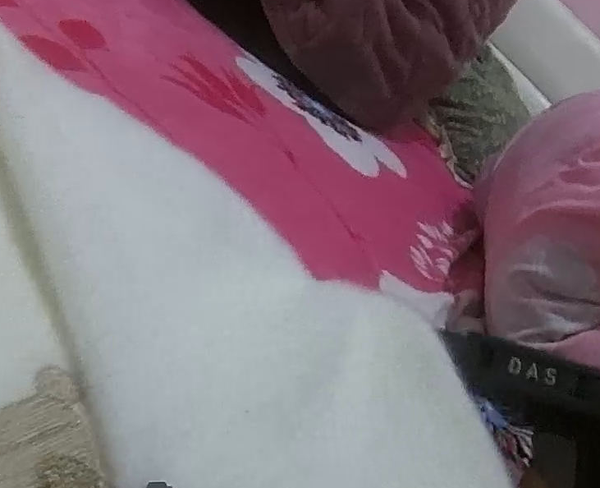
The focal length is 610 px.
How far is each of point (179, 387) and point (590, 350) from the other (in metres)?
0.311

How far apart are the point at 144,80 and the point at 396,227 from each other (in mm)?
247

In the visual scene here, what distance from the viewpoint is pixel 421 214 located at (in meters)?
0.622

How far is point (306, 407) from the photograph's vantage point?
18.9 cm

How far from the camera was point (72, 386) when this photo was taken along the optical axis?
14.8 cm

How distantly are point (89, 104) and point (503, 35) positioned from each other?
1139 mm

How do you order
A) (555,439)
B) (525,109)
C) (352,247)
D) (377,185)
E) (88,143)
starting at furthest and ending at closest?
(525,109)
(377,185)
(352,247)
(555,439)
(88,143)

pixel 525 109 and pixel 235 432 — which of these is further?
pixel 525 109

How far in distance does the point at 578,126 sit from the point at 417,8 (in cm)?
28.8

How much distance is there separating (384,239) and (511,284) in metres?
0.115

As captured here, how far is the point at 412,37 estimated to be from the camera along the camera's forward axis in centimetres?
68.3

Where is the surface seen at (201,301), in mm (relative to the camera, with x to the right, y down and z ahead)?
(-32, 18, 197)

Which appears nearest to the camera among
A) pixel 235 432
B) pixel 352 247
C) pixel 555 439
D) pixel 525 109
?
pixel 235 432

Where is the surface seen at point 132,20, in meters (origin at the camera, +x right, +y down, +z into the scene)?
(-0.132, -0.192, 0.482)

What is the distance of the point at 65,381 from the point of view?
148mm

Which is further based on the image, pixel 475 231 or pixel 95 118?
pixel 475 231

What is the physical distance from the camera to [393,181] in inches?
25.04

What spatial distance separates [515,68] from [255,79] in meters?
0.806

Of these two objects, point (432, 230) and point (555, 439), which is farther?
point (432, 230)

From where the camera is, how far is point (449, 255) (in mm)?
571

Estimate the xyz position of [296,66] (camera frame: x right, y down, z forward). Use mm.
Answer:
(0, -202, 682)

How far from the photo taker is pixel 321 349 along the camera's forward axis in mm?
215

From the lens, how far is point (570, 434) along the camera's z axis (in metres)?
0.261
